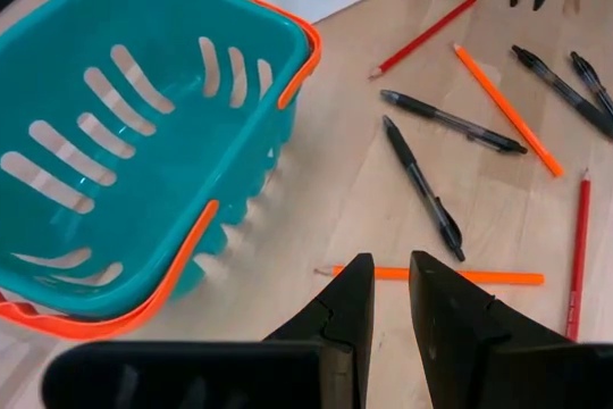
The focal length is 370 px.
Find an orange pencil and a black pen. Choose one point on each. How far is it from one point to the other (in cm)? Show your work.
Orange pencil: at (465, 58), depth ≈ 36.6 cm
Black pen: at (448, 227), depth ≈ 28.7 cm
Gap across the image ≈ 16.9 cm
Depth gap = 36.6 − 28.7 = 7.9 cm
Straight-line distance = √(gap across the image² + depth gap²) = √(16.9² + 7.9²) = 18.7 cm
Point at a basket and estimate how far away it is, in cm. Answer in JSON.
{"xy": [131, 157], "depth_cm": 29.8}
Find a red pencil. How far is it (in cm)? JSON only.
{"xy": [410, 47], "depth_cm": 37.0}
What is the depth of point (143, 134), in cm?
30.6
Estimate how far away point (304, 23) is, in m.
0.255
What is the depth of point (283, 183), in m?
0.300
